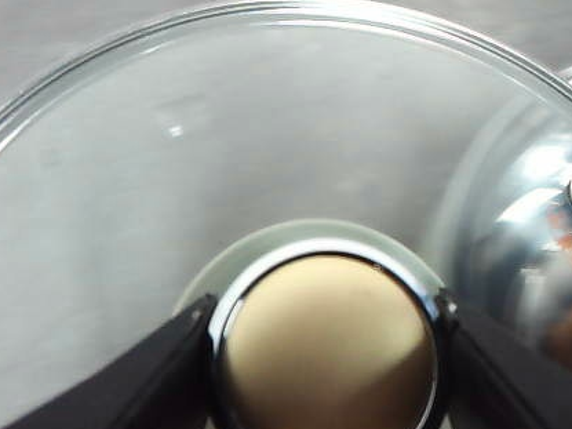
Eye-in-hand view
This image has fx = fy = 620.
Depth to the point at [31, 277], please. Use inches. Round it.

16in

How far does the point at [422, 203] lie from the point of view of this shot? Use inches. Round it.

16in

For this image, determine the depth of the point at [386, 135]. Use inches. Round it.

16in

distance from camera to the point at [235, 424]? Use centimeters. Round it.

11cm

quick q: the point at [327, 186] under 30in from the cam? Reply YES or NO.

YES

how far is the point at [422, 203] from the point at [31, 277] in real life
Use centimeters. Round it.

25cm

